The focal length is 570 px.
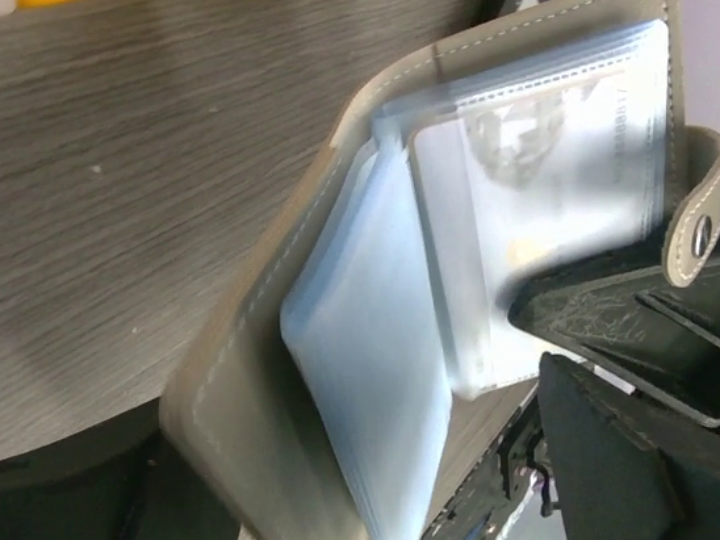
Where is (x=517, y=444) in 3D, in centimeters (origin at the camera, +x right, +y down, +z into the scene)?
(13.3, 14.7, 46.3)

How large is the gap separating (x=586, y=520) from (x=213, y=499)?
0.072 meters

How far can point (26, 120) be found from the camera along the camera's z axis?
15.8cm

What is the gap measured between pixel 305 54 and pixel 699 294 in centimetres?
16.4

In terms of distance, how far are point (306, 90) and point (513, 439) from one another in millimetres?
349

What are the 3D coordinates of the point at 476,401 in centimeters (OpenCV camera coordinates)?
(8.5, 9.6, 40.5)

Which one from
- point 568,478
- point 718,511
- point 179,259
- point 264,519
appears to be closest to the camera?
point 718,511

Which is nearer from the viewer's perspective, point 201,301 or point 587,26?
point 587,26

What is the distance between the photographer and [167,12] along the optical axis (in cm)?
18.0

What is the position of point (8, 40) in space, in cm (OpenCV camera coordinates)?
(-8.8, -5.8, 15.2)

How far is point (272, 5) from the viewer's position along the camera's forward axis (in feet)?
0.684

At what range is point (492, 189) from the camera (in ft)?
0.422

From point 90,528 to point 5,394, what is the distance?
0.119m

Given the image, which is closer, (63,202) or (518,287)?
(518,287)

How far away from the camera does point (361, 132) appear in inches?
4.53

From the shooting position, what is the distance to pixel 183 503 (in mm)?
96

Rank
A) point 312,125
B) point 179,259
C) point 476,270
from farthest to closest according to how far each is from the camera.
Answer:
point 312,125 → point 179,259 → point 476,270

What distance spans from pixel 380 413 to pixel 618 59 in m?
0.089

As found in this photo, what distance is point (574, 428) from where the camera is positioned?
0.368 feet

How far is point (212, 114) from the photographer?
199mm

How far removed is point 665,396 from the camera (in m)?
0.162

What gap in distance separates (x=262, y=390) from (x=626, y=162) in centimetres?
9.9

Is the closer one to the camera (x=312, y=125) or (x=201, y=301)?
(x=201, y=301)
